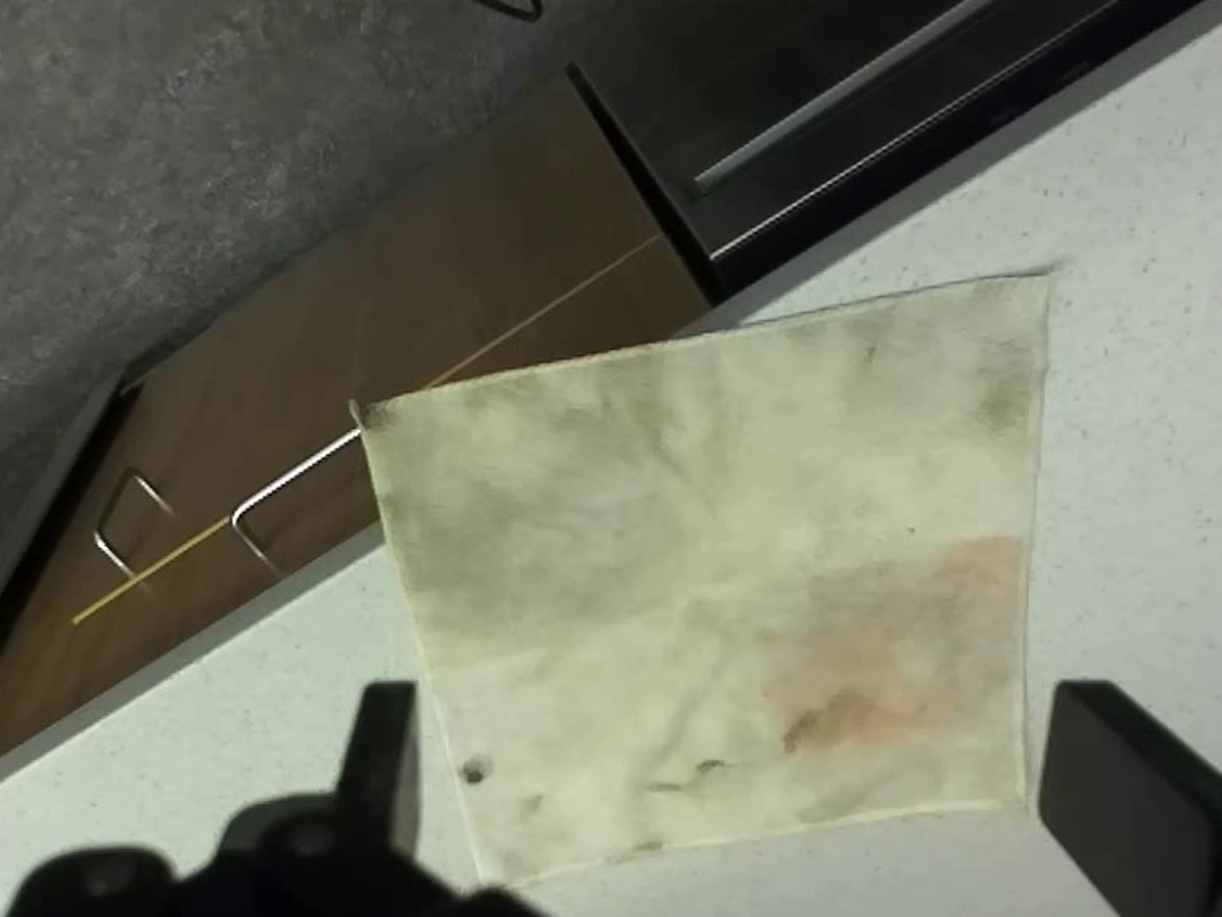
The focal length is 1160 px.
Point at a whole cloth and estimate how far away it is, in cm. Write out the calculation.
Pixel: (721, 553)
Edges: (415, 639), (1029, 537)
Span in pixels = √((1029 − 415)² + (639 − 537)²) = 622 px
Actual span ≈ 29.0 cm
Distance from the camera = focal length × actual span / span in pixels = 1160 × 29.0 / 622 = 54.1 cm
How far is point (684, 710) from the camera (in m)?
0.586
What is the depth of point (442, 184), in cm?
111.0
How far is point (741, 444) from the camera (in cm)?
50.8
